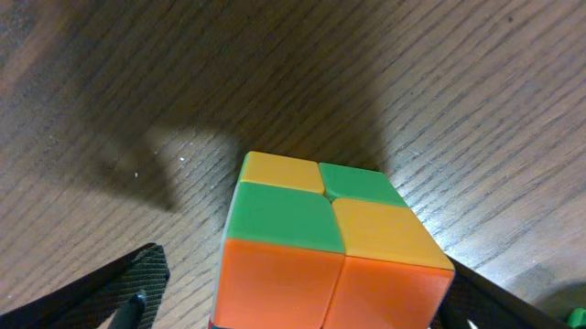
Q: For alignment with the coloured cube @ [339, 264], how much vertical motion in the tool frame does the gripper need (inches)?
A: up: 1.1 inches
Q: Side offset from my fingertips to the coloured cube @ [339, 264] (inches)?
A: right: 0.4 inches
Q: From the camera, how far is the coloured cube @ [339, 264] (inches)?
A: 2.3 inches
